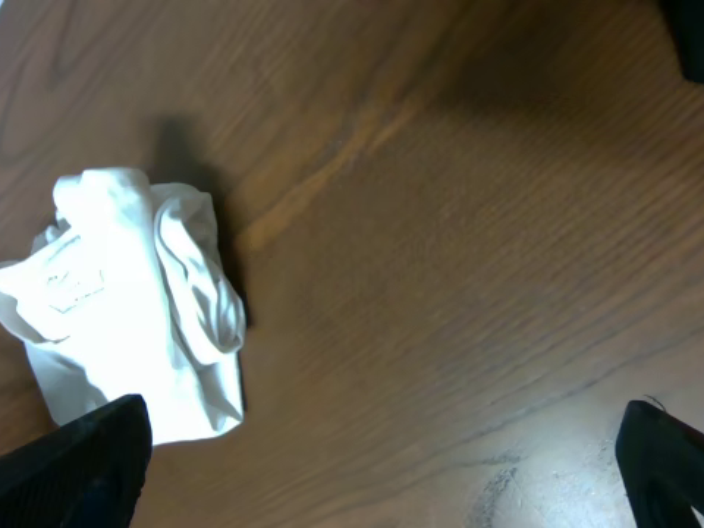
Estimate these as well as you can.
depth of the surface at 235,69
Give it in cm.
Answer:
31.5 cm
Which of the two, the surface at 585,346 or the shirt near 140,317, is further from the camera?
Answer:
the shirt near 140,317
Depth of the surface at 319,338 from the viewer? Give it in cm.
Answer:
29.3 cm
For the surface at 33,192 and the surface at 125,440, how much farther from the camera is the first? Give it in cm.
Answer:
34.5 cm
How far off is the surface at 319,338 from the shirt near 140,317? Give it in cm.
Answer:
10.3 cm
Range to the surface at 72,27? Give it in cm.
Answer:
39.7 cm
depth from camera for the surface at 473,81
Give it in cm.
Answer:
23.9 cm
